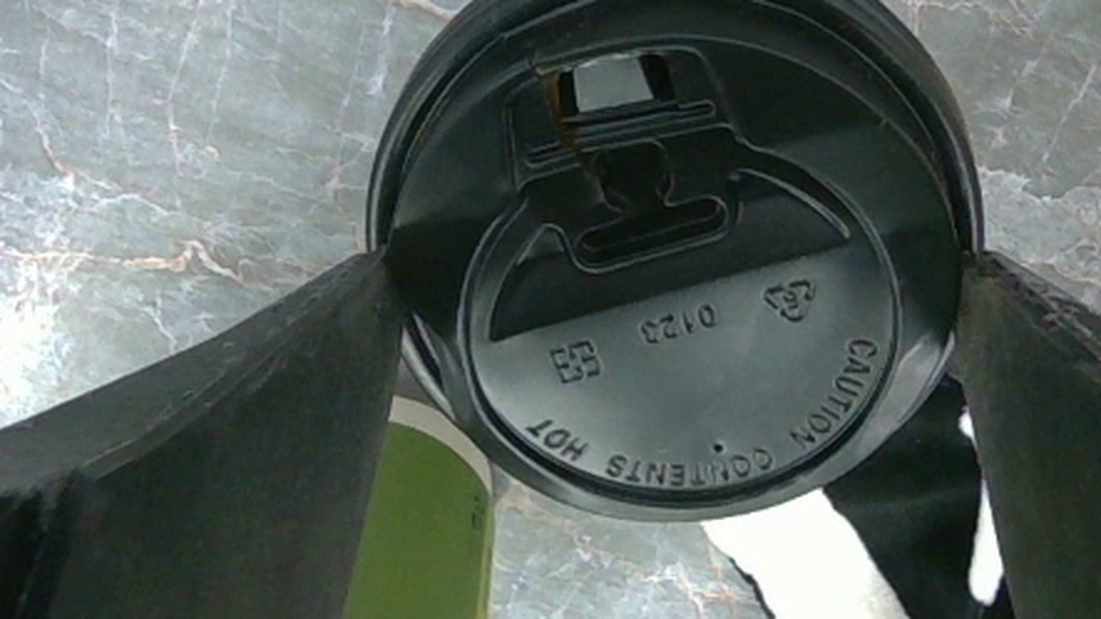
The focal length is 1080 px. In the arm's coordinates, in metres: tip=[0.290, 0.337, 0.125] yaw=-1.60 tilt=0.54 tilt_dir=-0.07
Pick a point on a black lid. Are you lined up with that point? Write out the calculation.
Black lid: pixel (679, 222)
Where the gripper would land: (674, 273)
Offset right in the picture ≈ 0.001 m
Offset up in the picture ≈ 0.010 m
Picture right, in the arm's axes = (cos(yaw), sin(yaw)) = (cos(-1.60), sin(-1.60)) = (-0.029, -1.000)
Picture up, in the arm's axes = (-sin(yaw), cos(yaw)) = (1.000, -0.029)
Move = offset right * picture right + offset up * picture up = 0.001 * (-0.029, -1.000) + 0.010 * (1.000, -0.029) = (0.010, -0.001) m
Goal = tip + move = (0.290, 0.337) + (0.010, -0.001) = (0.300, 0.336) m
Distance to move = sqrt(0.010^2 + (-0.001)^2) = 0.010 m
Lined up (within 0.02 m)? 0.010 < 0.02, so yes
